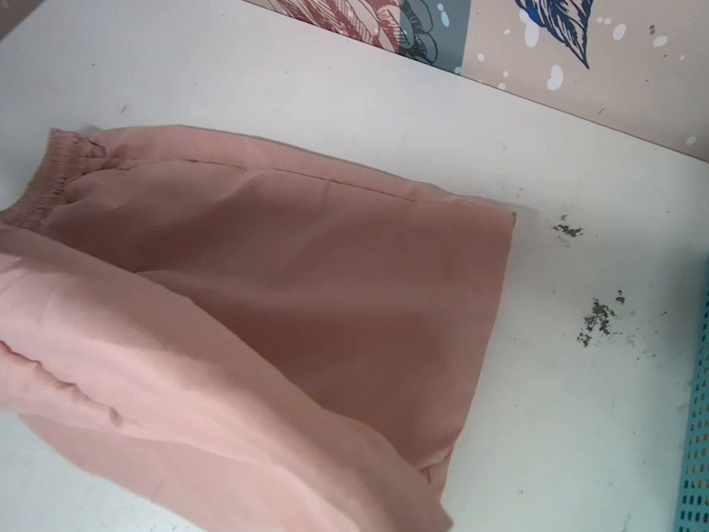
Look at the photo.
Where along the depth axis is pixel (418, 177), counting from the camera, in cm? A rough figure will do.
44
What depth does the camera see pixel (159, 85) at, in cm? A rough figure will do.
54
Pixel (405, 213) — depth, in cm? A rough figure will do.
42
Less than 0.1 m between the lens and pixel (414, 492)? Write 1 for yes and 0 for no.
1
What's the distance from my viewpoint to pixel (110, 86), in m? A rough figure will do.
0.55
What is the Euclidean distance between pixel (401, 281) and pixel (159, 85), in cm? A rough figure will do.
40
